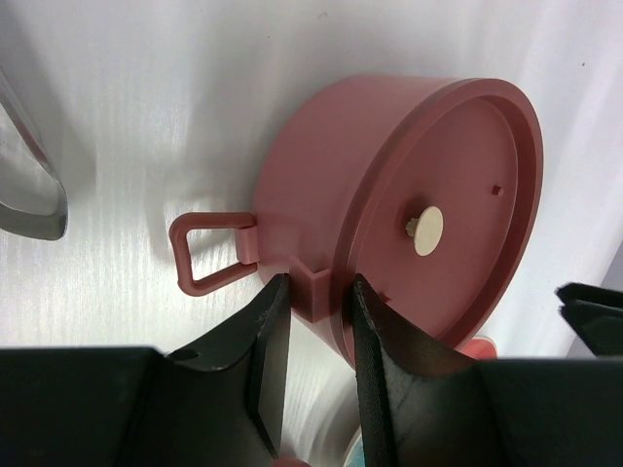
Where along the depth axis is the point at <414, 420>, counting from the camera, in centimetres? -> Approximately 5 cm.
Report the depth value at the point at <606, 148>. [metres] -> Approximately 0.42 m.
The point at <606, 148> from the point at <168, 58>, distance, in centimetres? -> Approximately 47 cm.
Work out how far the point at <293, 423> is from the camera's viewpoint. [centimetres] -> Approximately 28 cm.
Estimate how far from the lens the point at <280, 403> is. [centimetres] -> Approximately 11 cm.
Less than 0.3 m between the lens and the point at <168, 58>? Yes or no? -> Yes.
